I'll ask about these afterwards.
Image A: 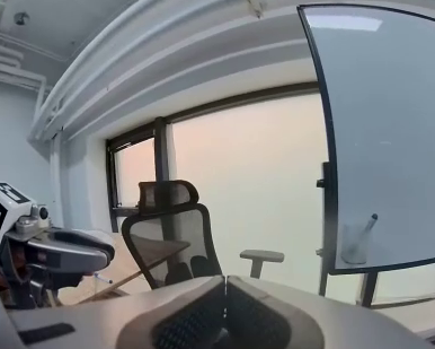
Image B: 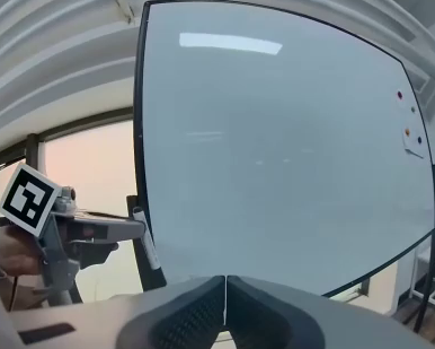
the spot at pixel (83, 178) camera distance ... 44.0 in.
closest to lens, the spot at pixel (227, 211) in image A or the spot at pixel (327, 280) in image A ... The spot at pixel (327, 280) in image A.
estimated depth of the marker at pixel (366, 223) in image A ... 14.4 in.
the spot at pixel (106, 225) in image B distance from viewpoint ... 8.0 in.
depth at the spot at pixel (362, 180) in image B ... 15.6 in.
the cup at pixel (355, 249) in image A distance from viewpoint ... 14.5 in.
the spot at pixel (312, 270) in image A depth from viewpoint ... 42.5 in.
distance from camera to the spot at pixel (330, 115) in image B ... 16.1 in.
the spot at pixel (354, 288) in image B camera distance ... 40.6 in.
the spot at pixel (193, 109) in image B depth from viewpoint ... 14.3 in.
